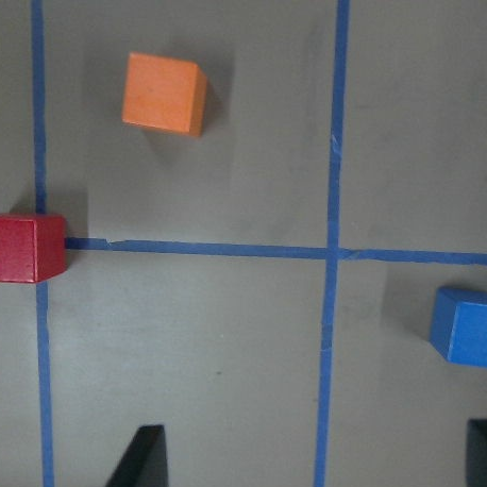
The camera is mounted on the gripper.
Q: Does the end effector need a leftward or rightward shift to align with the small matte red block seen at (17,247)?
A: left
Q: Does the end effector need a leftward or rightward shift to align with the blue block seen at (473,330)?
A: right
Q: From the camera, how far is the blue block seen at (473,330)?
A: 38 cm
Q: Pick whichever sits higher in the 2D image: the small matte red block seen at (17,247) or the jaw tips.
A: the small matte red block seen at (17,247)
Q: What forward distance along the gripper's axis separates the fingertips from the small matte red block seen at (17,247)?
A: 22 cm
